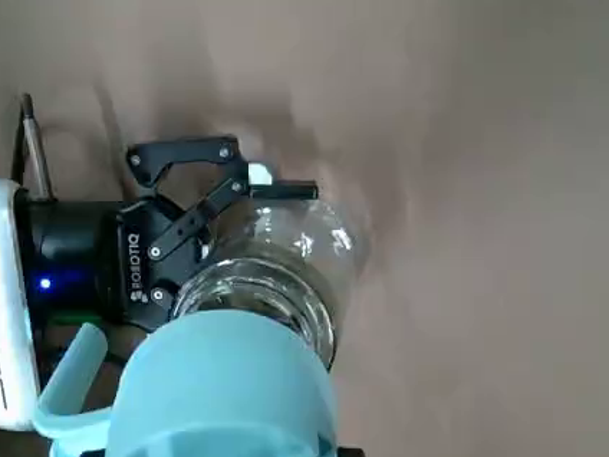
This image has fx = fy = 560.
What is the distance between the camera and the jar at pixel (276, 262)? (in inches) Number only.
9.9
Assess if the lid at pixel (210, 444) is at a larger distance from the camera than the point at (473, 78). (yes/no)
No
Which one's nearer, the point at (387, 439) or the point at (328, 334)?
point at (328, 334)
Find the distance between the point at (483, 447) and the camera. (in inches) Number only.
14.6
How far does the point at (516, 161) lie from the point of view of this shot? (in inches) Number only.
13.0
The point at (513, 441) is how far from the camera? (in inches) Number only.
14.4
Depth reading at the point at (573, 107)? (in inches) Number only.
12.7
